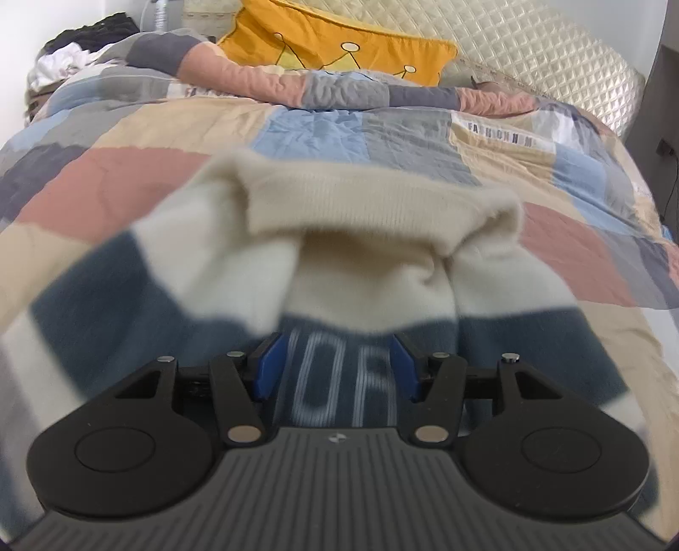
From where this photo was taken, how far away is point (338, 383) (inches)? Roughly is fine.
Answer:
6 inches
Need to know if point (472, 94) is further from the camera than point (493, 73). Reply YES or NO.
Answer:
NO
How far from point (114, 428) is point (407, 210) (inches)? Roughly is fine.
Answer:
8 inches
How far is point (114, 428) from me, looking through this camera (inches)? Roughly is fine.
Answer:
2 inches
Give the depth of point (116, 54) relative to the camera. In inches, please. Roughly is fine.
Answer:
17 inches
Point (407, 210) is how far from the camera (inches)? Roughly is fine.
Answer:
8 inches
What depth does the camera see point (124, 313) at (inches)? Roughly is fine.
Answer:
6 inches
